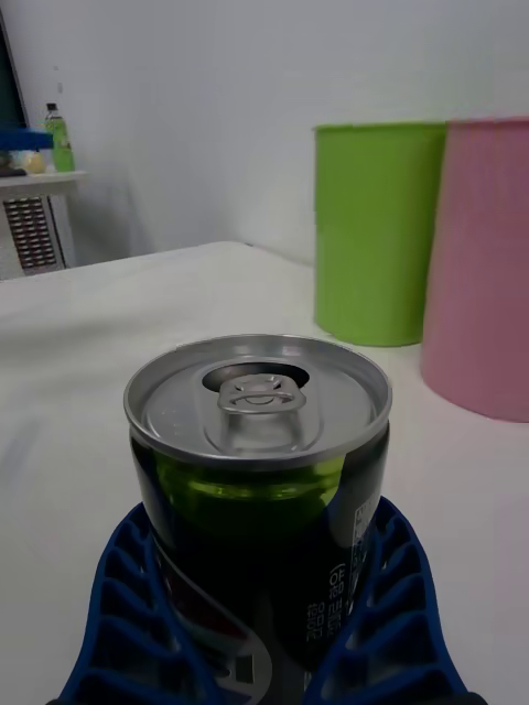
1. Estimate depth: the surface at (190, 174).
That's 1067 mm.
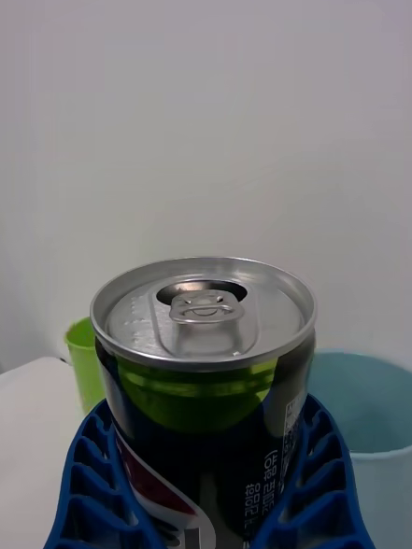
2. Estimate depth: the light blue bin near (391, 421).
That's 370 mm.
